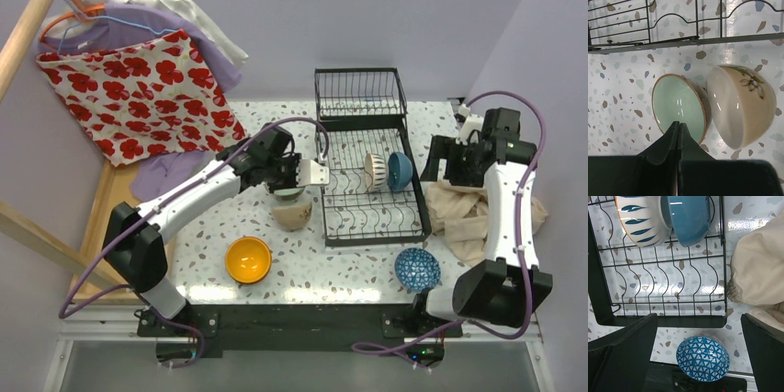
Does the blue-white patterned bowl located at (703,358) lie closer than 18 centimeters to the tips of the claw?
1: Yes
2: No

2

